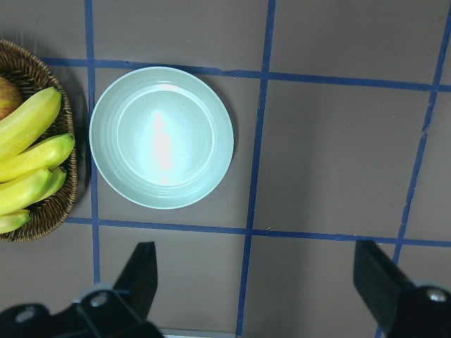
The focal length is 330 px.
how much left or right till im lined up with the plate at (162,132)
left 11.6 cm

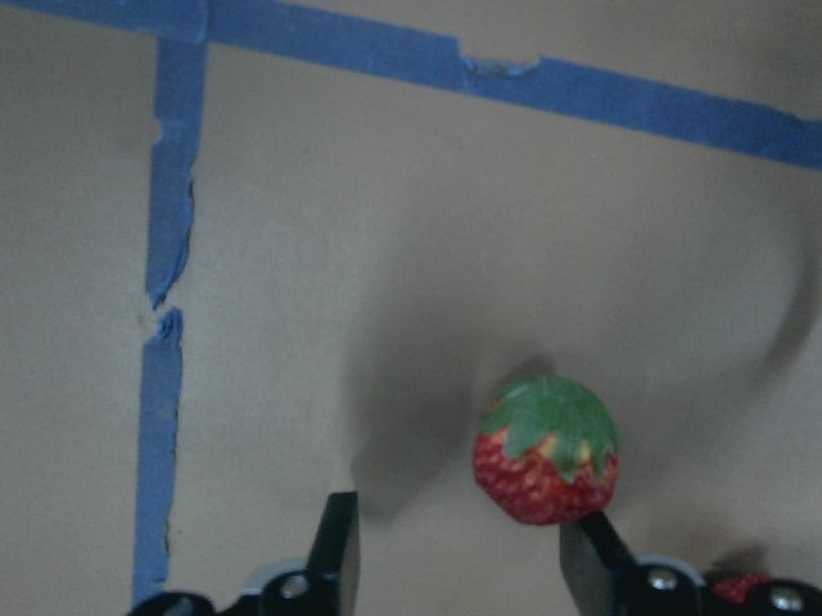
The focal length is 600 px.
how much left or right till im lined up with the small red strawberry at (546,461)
right 1.6 cm

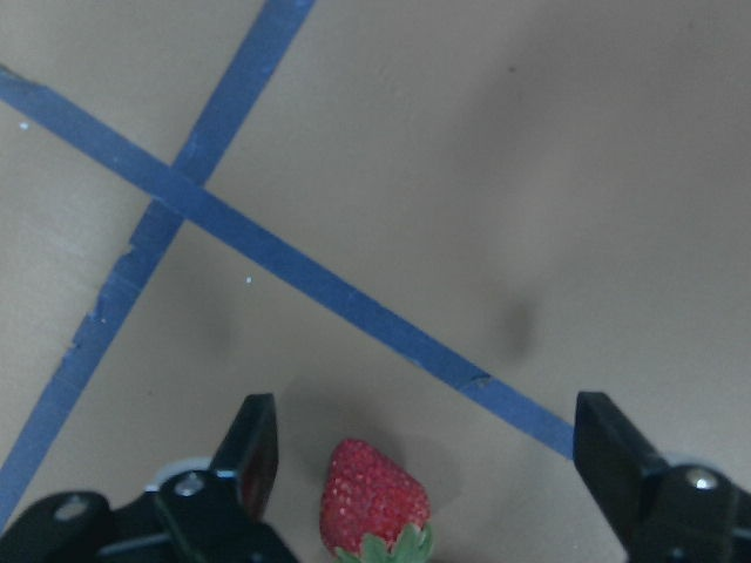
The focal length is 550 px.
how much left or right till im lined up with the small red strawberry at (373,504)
left 1.4 cm

